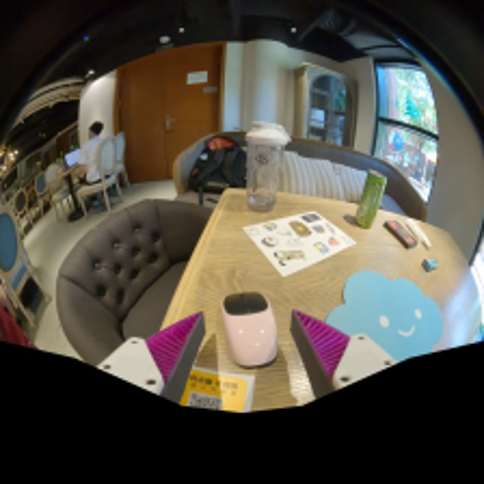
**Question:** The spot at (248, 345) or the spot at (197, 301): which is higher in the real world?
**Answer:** The spot at (248, 345)

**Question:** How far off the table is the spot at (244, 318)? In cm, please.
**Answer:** About 3.2 cm

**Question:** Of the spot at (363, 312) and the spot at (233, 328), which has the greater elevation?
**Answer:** The spot at (233, 328)

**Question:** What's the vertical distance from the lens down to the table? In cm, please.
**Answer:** About 22.5 cm

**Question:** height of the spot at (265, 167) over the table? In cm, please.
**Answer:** About 11.9 cm

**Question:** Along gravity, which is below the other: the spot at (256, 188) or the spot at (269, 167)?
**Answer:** The spot at (256, 188)

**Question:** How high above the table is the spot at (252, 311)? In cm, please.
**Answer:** About 3.1 cm

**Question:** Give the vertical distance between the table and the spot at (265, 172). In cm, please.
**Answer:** About 10.6 cm

